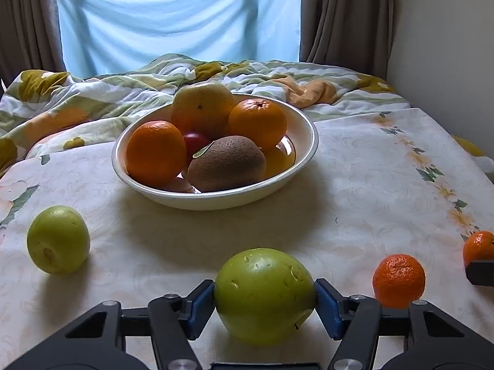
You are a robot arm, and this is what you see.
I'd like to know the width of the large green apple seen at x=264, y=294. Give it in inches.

1.9 inches

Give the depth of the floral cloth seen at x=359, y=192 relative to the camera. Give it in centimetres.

24.4 centimetres

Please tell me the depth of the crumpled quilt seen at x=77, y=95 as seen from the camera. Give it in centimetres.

66.1 centimetres

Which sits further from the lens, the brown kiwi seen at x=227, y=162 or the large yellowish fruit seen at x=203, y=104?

the large yellowish fruit

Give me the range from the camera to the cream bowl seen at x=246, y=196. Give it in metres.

0.199 metres

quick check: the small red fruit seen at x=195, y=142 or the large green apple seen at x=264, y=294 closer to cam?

the large green apple

